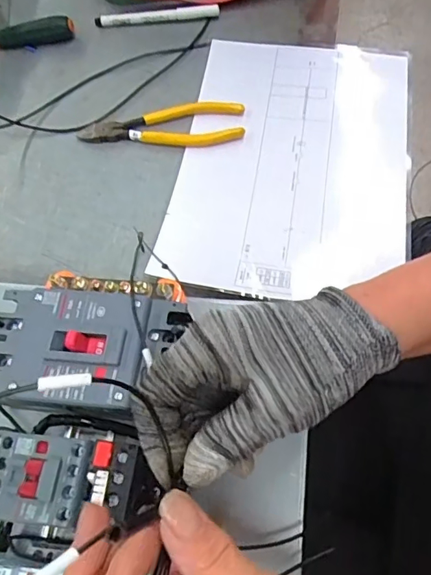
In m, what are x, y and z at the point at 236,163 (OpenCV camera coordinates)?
(0.020, -0.117, 0.455)

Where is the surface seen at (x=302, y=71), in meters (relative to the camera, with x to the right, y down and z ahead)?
(0.090, -0.224, 0.490)

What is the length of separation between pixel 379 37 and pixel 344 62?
1.002m

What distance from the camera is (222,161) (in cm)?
45.8

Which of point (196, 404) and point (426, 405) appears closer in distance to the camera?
point (196, 404)

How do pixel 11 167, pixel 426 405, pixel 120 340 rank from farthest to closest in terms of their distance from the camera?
pixel 11 167, pixel 426 405, pixel 120 340

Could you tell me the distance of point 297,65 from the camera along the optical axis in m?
0.497

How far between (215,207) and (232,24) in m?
0.233

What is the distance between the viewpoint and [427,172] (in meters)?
1.141

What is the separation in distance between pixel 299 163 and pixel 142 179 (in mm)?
149

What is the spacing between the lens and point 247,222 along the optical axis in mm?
428

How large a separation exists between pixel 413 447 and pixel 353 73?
0.368 metres

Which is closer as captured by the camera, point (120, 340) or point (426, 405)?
point (120, 340)

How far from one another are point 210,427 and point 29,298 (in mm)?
180

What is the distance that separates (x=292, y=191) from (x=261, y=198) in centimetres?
3.0

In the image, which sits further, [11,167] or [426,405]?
[11,167]

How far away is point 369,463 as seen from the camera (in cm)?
44.2

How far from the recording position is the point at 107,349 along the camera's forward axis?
31.7 cm

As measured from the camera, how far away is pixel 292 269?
1.320 feet

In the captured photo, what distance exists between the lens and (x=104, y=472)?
0.857 ft

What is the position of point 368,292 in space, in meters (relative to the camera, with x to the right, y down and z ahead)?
(0.080, 0.002, 0.253)

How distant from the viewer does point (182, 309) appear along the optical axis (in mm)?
338

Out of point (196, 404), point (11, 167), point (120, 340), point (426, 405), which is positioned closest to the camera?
point (196, 404)
